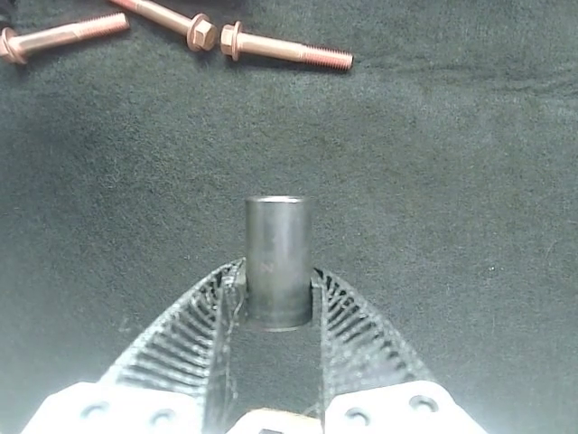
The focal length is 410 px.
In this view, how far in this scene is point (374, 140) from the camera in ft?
0.78

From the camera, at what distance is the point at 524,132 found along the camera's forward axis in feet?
0.77

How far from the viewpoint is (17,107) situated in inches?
9.65

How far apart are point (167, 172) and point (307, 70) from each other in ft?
0.34

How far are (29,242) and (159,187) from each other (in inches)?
3.30

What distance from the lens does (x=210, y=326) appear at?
0.323 feet

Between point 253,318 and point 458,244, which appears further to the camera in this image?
point 458,244

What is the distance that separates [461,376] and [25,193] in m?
0.28

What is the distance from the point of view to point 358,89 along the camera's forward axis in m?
0.24

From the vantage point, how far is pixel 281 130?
240 mm

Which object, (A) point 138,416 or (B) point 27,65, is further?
(B) point 27,65

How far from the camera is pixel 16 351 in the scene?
23.9 cm

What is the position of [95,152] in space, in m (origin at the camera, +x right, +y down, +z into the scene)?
(-0.122, -0.039, 0.243)

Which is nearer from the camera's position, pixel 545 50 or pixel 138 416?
pixel 138 416

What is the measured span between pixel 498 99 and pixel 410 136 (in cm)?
5.5

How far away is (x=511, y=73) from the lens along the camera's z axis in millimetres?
238

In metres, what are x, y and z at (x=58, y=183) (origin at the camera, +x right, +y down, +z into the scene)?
(-0.144, -0.020, 0.243)

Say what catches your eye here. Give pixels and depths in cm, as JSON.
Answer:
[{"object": "dark cylindrical sleeve", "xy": [277, 236], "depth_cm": 11.2}]
